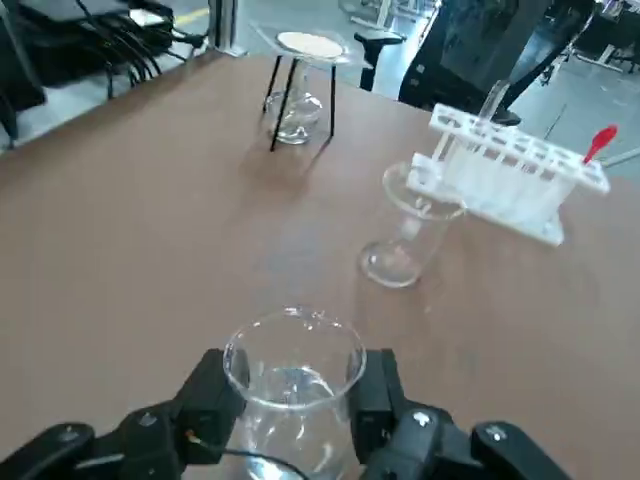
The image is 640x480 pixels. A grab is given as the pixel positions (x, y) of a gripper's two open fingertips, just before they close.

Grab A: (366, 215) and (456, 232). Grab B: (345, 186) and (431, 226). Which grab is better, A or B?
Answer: A

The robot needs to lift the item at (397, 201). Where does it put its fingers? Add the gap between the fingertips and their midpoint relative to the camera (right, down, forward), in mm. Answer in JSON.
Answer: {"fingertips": [[369, 196], [456, 235]], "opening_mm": 90, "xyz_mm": [85, -27, 369]}

